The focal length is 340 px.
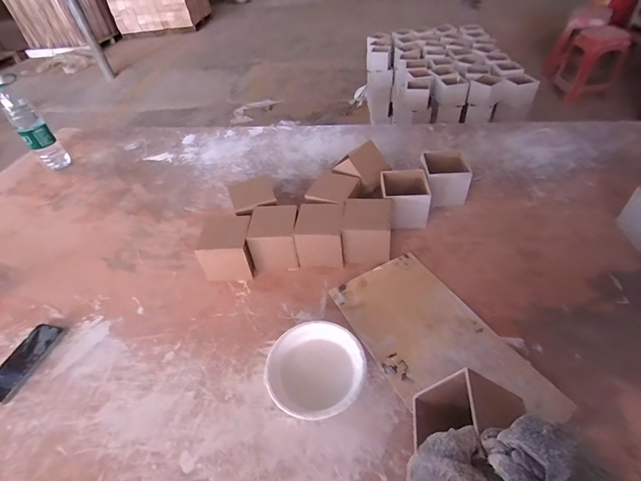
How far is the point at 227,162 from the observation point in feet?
3.969

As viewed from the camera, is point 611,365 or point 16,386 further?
point 16,386

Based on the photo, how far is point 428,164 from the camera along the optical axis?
0.914 m

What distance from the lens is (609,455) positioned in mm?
497

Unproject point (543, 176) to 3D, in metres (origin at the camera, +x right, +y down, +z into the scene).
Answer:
(0.627, -0.182, 0.940)

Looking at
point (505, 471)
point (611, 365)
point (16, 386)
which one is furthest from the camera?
point (16, 386)

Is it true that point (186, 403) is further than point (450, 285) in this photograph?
No

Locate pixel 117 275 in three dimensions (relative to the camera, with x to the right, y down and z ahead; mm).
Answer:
(-514, 87, 853)

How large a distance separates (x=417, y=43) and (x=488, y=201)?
1.693m

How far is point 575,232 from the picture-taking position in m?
0.799

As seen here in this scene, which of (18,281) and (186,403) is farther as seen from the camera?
(18,281)

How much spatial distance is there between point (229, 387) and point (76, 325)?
1.321ft

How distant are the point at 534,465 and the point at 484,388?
0.115 metres

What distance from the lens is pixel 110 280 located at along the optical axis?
0.842 m

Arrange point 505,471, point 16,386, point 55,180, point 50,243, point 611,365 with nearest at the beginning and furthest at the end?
point 505,471 → point 611,365 → point 16,386 → point 50,243 → point 55,180

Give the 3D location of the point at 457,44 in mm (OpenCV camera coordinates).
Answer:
(820, -1181, 2002)

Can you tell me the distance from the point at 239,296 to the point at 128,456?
0.344 metres

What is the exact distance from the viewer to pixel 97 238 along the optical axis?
96.2 centimetres

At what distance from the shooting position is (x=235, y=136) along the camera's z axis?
1.292 meters

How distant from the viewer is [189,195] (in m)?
1.079

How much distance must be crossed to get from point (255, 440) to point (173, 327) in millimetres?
309

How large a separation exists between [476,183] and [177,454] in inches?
37.03

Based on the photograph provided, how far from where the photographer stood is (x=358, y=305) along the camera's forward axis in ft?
2.355
